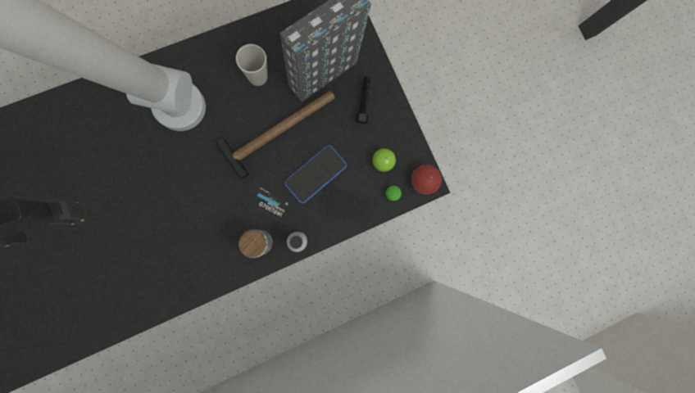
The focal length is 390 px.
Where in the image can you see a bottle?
(297, 241)

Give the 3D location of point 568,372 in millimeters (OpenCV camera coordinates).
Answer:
(397, 316, 702)

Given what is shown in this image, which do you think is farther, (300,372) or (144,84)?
(300,372)

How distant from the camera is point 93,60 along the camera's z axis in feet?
1.905

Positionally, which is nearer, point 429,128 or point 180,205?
point 180,205

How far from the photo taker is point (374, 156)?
1.013m

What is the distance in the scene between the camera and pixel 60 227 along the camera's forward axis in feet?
3.183

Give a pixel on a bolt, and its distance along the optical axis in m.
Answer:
[364,101], 1.040 m

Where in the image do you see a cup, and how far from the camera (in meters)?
[252,62], 1.014 meters

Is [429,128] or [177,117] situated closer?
[177,117]

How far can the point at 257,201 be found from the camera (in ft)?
3.333

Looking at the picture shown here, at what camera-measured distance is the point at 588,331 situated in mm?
1747

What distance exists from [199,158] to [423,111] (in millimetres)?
1093

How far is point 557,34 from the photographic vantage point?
6.123ft

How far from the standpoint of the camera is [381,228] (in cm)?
171.1

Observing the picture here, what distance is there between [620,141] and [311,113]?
1.609 meters

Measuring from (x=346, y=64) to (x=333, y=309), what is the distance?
105.0cm

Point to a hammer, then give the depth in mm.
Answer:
(269,135), 1010 mm

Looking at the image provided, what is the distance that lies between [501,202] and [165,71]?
1.457 meters

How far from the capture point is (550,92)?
1.836 metres

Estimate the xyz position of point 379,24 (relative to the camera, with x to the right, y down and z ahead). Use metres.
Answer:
(0.145, -0.794, 1.795)
